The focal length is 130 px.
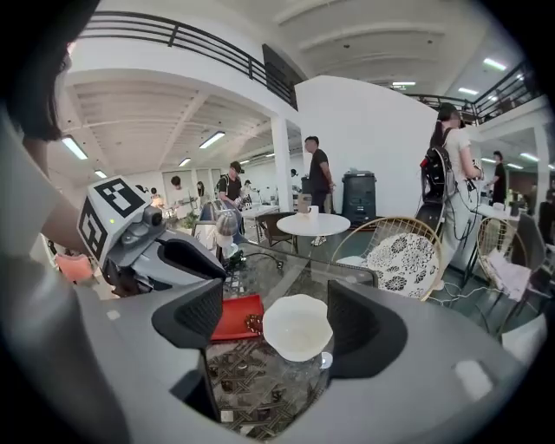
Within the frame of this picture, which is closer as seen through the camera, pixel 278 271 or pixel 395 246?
pixel 278 271

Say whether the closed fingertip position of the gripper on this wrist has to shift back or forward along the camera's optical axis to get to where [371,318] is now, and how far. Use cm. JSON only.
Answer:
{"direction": "back", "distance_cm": 6.5}

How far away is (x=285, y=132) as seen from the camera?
2515mm

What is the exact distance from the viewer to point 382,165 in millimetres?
2079

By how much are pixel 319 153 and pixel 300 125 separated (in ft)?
6.01

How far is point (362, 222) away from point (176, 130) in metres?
4.33

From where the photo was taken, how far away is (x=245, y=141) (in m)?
3.99

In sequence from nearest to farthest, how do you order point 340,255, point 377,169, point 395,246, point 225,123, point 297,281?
point 297,281, point 395,246, point 340,255, point 377,169, point 225,123

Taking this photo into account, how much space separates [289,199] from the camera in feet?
9.07

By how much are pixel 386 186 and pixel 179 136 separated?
4980 millimetres

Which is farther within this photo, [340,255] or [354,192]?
[354,192]

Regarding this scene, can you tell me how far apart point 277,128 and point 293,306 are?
9.798 feet

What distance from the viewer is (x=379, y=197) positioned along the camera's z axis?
2268mm

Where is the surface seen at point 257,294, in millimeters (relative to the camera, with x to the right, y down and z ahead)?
(-48, 198, 310)

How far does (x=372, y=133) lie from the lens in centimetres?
201.9

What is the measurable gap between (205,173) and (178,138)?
248.9cm

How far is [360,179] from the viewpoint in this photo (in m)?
2.00

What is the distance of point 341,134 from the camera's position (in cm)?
238.7

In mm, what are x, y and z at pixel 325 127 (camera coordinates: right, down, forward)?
(1122, -2075, 2542)

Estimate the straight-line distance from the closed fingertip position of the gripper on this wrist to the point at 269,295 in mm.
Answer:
280

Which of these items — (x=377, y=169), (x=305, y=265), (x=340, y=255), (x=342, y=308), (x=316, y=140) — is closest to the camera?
(x=342, y=308)

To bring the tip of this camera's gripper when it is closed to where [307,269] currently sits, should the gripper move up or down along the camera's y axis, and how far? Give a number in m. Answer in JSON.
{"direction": "down", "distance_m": 0.120}

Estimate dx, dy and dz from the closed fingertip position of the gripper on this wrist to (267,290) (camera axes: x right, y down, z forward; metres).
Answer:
(-0.019, 0.158, 0.244)

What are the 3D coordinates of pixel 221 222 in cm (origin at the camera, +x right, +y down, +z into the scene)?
(-13.9, 1.1, 31.9)

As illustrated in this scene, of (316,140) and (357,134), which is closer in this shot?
(316,140)

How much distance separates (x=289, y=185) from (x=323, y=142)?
1310 mm

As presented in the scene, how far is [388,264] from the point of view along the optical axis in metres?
0.53
